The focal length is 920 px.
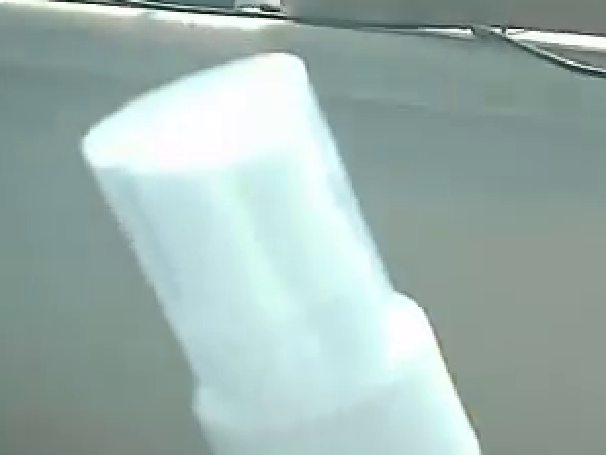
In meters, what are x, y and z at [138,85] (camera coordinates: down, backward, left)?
(-0.066, -0.457, 0.076)

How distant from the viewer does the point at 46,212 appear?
0.50 meters

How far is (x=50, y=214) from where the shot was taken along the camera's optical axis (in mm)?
499

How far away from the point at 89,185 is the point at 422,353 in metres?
0.41

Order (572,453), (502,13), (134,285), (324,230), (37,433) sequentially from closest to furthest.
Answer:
1. (324,230)
2. (502,13)
3. (572,453)
4. (134,285)
5. (37,433)

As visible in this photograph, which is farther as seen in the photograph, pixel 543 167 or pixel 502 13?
pixel 543 167

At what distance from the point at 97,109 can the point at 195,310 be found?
15.52 inches

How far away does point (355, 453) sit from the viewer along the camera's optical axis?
95mm

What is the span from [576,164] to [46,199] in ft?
0.88

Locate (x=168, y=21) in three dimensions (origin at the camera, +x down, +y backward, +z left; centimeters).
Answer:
(-8.7, -41.6, 5.6)

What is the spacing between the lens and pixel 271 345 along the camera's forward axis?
92mm

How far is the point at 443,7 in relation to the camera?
1.209 ft

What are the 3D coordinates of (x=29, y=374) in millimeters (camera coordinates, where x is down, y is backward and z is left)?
(81, -528, 148)

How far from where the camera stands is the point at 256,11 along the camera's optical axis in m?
0.42

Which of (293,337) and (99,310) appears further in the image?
(99,310)

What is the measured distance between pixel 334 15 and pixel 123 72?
0.10 m

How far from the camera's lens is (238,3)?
1.403 ft

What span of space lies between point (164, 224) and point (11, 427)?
488 mm

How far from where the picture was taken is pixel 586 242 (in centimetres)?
40.3

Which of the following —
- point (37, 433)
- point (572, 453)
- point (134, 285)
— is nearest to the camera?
point (572, 453)

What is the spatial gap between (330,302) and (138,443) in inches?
17.52

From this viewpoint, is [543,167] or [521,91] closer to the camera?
[521,91]

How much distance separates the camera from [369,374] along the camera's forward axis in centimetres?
9.4
